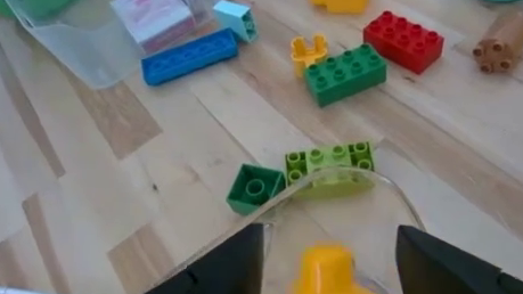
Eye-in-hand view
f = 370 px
1. If the arm adds an item to the right end of the row formed by the red brick near [408, 39] and the brown peg near [501, 39], which one does it go next to, the brown peg near [501, 39] or the red brick near [408, 39]?
The brown peg.
2. Looking from the camera, where would a wedge on the blue brick near [188, 57] stop it from drifting sideways into the red brick near [408, 39], right or left?
Right.
3. Which side edge of the image, left or right, would the card near [154, 11] reach first if pushed sideways along the shortest route out?
Left.
4. Counting objects from the left edge of the photo, would the light green brick near [328, 160] be counted before the brown peg near [501, 39]?
Yes.
5. Of the card near [154, 11] and the light green brick near [328, 160], how many sit further right in the photo than the light green brick near [328, 160]: one or none?
None.
